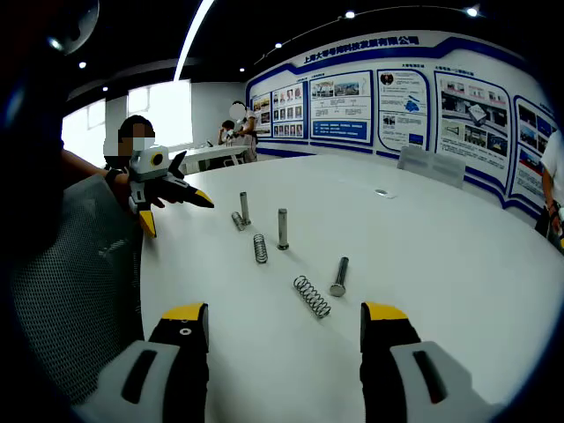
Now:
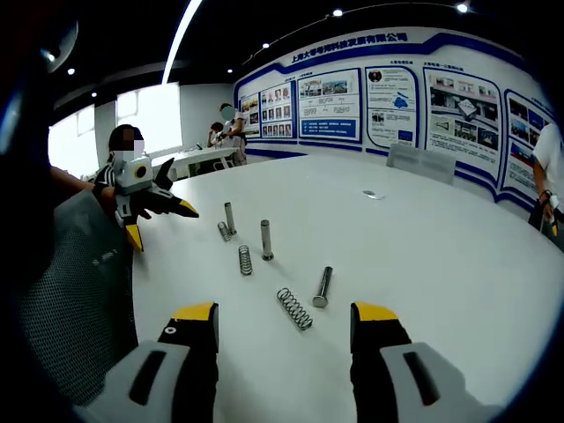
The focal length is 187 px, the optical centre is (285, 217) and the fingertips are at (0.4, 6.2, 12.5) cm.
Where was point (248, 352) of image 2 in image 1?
[261, 342]
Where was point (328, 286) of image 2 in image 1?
[345, 276]
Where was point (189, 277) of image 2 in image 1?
[201, 264]
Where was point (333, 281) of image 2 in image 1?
[349, 272]
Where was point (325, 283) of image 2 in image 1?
[341, 273]
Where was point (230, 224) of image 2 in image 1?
[245, 214]
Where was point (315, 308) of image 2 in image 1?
[332, 297]
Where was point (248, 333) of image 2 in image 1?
[262, 322]
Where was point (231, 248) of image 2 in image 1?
[246, 237]
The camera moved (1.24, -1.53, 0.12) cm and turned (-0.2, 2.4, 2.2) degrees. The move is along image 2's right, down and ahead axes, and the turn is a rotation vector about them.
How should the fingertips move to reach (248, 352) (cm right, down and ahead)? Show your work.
Match in image 1: (261, 342)
Lens distortion: too large to triangulate
Estimated depth ≈ 13.7 cm
Right of the camera ≈ -3.4 cm
Down from the camera ≈ 12.5 cm
Offset = (right, down, depth) - fingertips = (-3.4, 12.5, 13.7) - (0.4, 6.2, 12.5) = (-3.8, 6.3, 1.2) cm
Between the fingers? no
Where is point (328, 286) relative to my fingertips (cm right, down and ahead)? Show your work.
Match in image 1: (345, 276)
Lens distortion: small
Without the rotation = (345, 276) rotated by (0.2, -2.4, -2.2) degrees = (339, 272)
Disparity in y = 272 - 286 = -14 px
Pixels from centre = 272 - 217 = 55 px
Depth = (focal length × move down - pixels from centre × move ahead) / disparity = (187 × (-1.53) - 55 × 0.12) / (-14) = (-286.11 - 6.6) / (-14) = -292.71 / (-14) = 20.9 cm
Right of the camera ≈ 5.2 cm
Down from the camera ≈ 8.3 cm
Offset = (right, down, depth) - fingertips = (5.2, 8.3, 20.9) - (0.4, 6.2, 12.5) = (4.8, 2.1, 8.4) cm
Between the fingers? no
